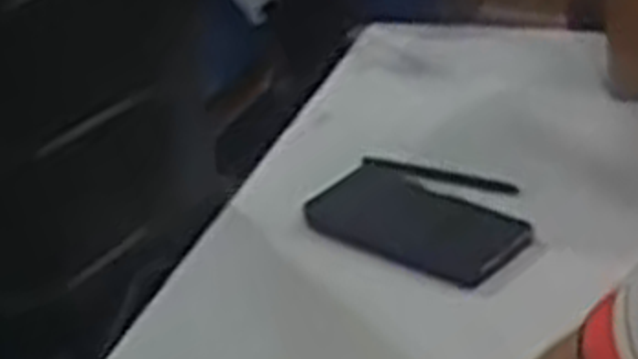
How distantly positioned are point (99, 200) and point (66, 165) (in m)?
0.07

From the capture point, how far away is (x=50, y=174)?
0.97m

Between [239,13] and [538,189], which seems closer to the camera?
[538,189]

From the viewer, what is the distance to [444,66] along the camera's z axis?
1284mm

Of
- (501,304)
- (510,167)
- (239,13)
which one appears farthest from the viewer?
(239,13)

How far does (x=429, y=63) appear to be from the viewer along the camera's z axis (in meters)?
1.29

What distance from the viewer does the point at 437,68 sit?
127.9 centimetres

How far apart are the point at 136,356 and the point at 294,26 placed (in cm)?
50.8

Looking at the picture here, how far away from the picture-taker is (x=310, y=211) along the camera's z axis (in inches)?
41.10

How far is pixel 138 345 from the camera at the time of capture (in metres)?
0.94

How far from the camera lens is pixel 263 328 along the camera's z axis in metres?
0.98

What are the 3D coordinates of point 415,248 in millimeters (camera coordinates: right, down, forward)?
(69, 49, 1008)

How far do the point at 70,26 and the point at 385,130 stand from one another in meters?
0.34

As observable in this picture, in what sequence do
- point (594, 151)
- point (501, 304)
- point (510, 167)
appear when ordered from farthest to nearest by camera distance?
point (510, 167), point (594, 151), point (501, 304)

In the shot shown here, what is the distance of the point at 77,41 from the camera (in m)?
0.98

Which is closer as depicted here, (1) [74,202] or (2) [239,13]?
(1) [74,202]

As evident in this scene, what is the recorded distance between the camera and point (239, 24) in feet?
4.67

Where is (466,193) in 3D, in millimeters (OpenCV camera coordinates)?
(109, 10, 1035)

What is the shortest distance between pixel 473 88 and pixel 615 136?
0.19 m

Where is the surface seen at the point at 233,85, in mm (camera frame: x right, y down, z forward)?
(-84, -94, 1419)

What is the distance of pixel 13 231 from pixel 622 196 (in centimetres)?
42.7

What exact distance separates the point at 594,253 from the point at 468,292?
10.1 cm

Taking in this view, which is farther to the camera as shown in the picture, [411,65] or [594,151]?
[411,65]
